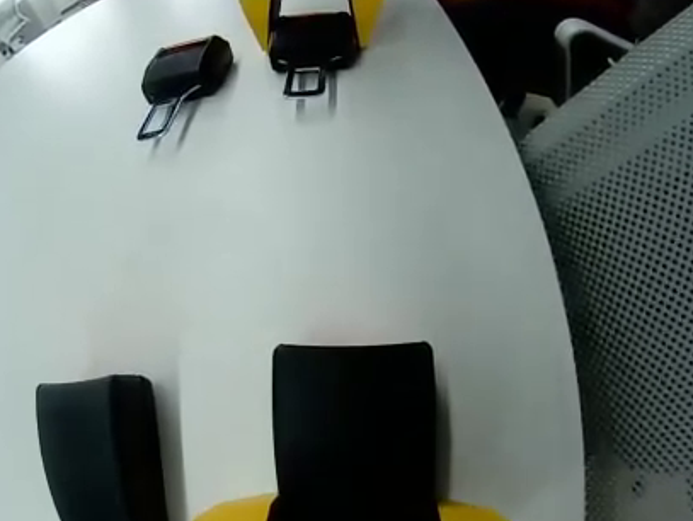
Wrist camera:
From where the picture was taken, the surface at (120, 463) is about 3.6 inches away.
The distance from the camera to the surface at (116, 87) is 8.7 inches.
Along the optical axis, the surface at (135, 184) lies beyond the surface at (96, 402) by 3.0 inches.
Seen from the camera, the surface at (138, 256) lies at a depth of 6.1 inches.
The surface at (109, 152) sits 7.4 inches from the camera.
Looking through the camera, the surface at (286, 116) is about 7.3 inches away.
